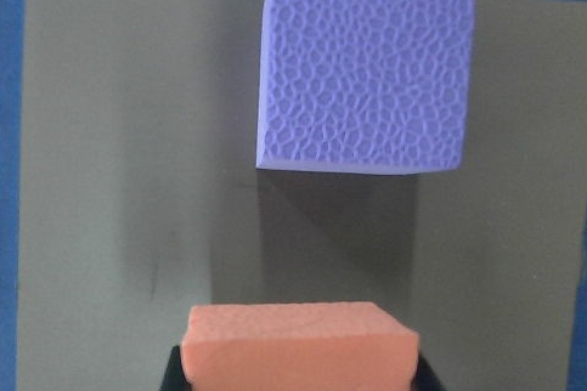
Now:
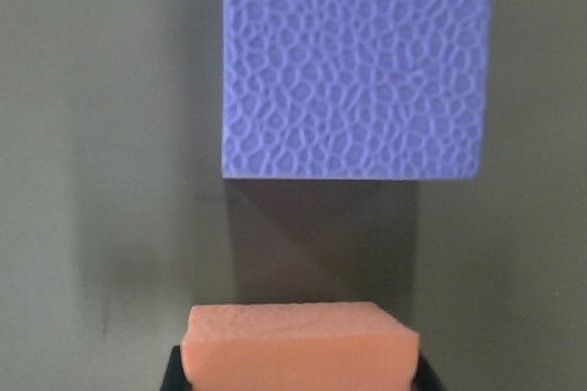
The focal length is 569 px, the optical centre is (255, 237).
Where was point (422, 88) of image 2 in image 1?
[417, 98]
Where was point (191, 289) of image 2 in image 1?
[225, 263]
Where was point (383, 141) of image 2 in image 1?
[386, 137]
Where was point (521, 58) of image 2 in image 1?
[507, 78]
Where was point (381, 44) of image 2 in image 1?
[386, 64]
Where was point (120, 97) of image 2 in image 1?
[174, 100]
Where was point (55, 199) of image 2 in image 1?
[117, 181]
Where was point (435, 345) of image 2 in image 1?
[428, 317]
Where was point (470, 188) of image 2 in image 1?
[461, 185]
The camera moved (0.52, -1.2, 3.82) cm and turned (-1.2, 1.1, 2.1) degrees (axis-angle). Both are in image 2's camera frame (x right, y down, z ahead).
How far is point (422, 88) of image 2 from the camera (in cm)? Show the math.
In image 1: (417, 98)
Lens distortion: small
Corrected for the turn = (417, 98) rotated by (1.2, -1.1, -2.1) degrees = (401, 80)
Parallax in x = 401 - 422 = -21 px
Pixels from centre = 401 - 255 = 146 px
Depth = (focal length · move right - pixels from centre · move ahead) / parallax = (569 · 0.52 - 146 · 3.82) / (-21) = (295.88 - 557.72) / (-21) = -261.84 / (-21) = 12.5 cm
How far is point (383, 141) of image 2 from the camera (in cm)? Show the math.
In image 1: (386, 137)
Lens distortion: small
Corrected for the turn = (386, 137) rotated by (1.2, -1.1, -2.1) degrees = (371, 121)
Parallax in y = 121 - 141 = -20 px
Pixels from centre = 121 - 237 = -116 px
Depth = (focal length · move down - pixels from centre · move ahead) / parallax = (569 · (-1.2) - (-116) · 3.82) / (-20) = (-682.8 - (-443.12)) / (-20) = -239.68 / (-20) = 12.0 cm
